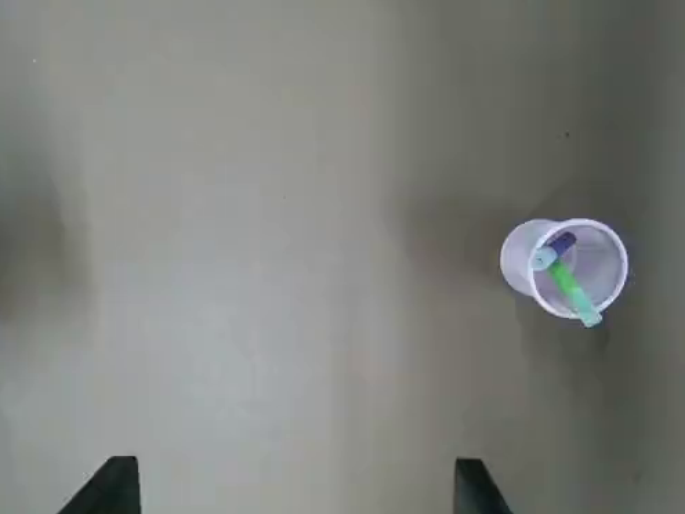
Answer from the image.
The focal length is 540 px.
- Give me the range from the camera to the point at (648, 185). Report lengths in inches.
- That's 22.7 inches.
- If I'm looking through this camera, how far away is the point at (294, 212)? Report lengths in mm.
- That's 573 millimetres.
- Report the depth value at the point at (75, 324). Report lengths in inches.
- Around 22.9 inches.
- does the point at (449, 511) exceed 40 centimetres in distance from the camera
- Yes
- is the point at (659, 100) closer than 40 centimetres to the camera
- No
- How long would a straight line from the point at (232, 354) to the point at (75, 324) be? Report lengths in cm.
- About 17.8 centimetres apart.
